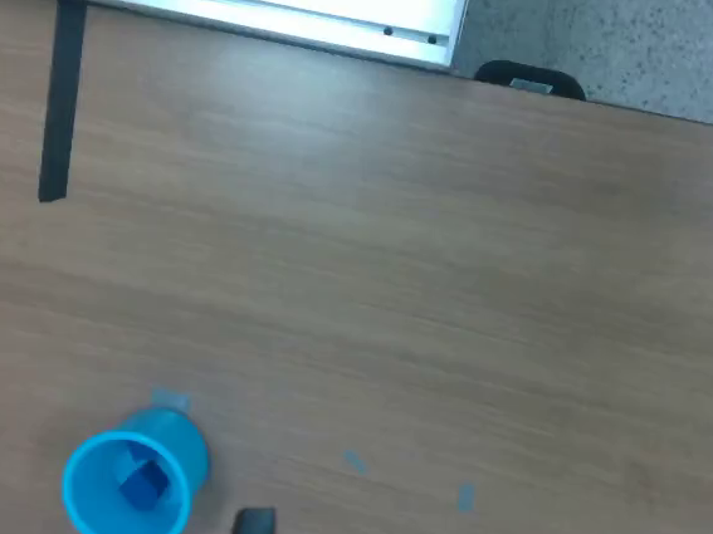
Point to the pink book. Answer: I can't find the pink book in this picture.
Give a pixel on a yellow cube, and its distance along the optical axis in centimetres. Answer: This image doesn't seem to have a yellow cube in it.
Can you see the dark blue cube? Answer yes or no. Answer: yes
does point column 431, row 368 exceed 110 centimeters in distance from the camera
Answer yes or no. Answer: no
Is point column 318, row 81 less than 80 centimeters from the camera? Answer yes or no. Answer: yes
